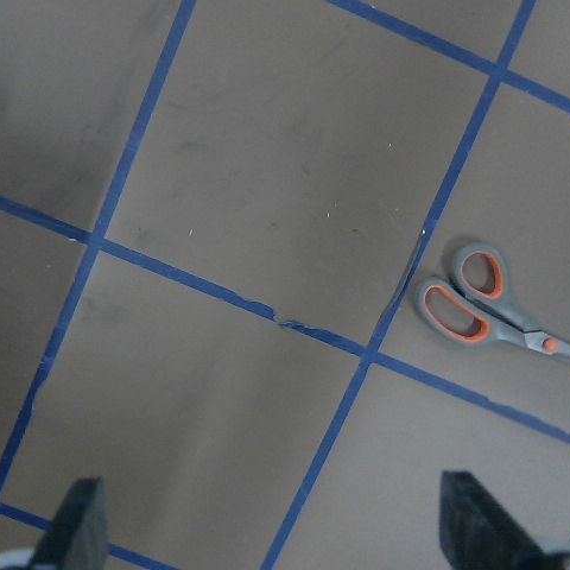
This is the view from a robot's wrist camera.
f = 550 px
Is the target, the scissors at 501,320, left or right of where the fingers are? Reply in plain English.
The answer is right.
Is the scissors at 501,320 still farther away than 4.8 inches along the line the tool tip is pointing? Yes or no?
Yes
